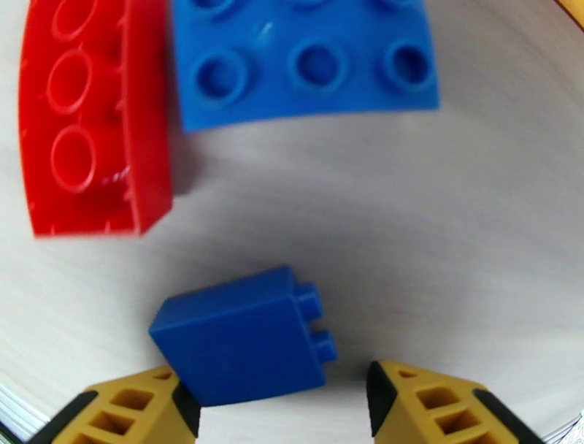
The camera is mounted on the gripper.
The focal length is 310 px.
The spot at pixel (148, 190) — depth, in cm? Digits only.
5
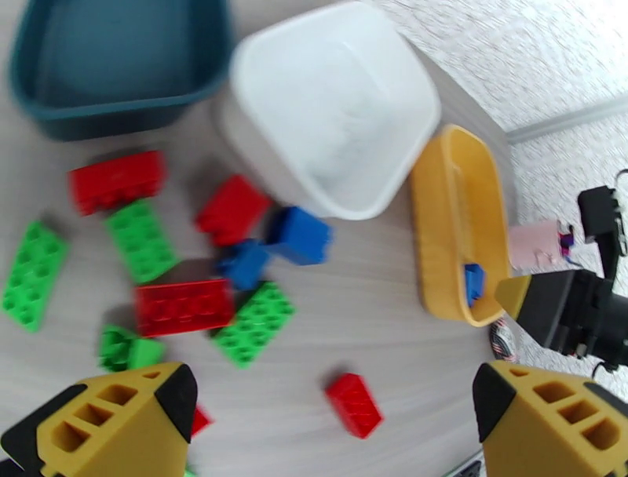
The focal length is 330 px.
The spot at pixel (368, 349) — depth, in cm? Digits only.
32
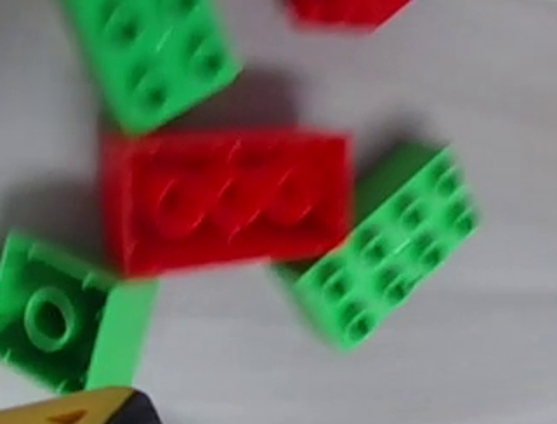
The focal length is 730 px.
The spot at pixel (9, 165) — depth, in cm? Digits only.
17
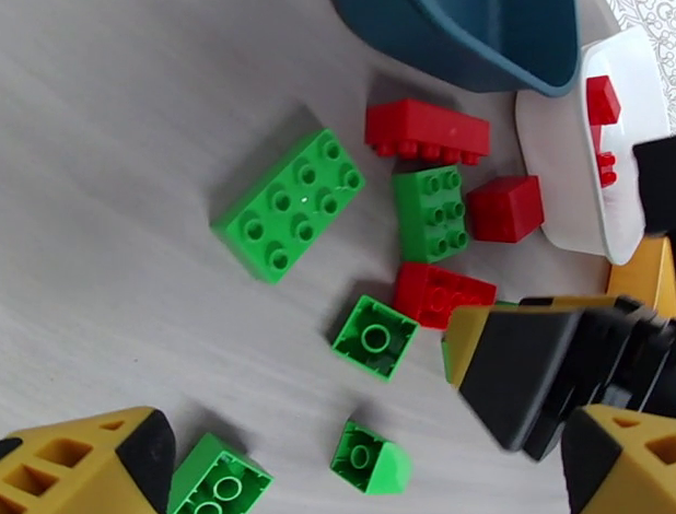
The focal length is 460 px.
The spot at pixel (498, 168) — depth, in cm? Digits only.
30
